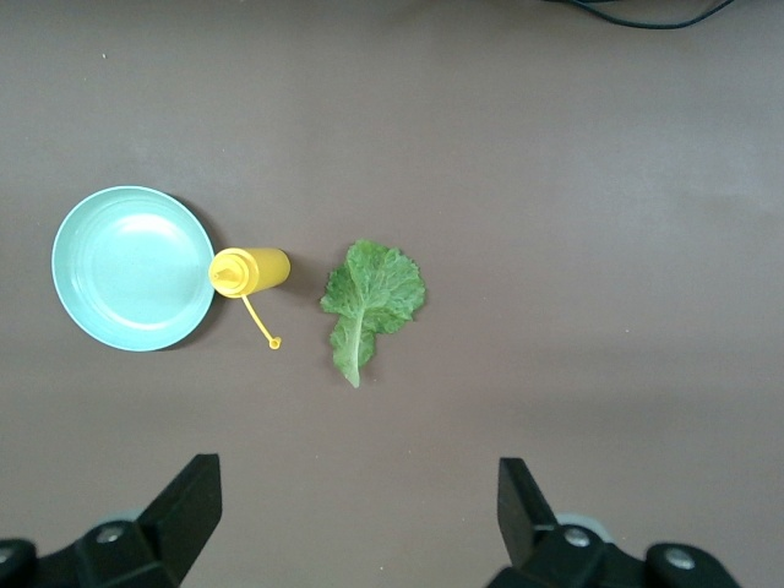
### Robot, how far up or down in your own frame do you need to shift to line up with the leaf?
Up by 14 mm

### Along the line the hand is pointing, how far ahead of the fingertips does the leaf lie?
411 mm

